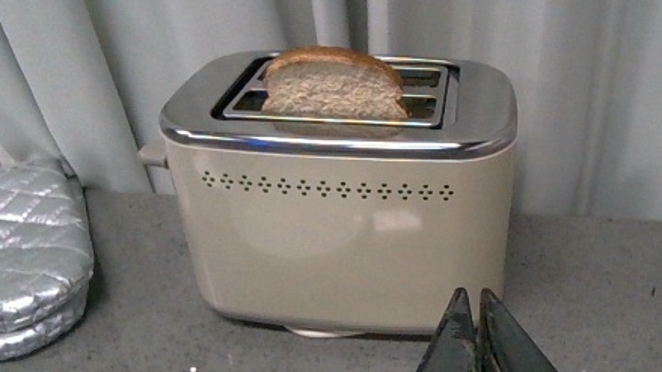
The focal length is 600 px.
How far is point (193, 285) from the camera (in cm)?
53.3
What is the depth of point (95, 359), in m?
0.462
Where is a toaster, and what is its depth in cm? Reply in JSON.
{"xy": [327, 226], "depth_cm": 41.0}
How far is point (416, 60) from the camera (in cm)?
48.9
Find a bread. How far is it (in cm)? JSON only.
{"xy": [341, 83], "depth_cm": 39.0}
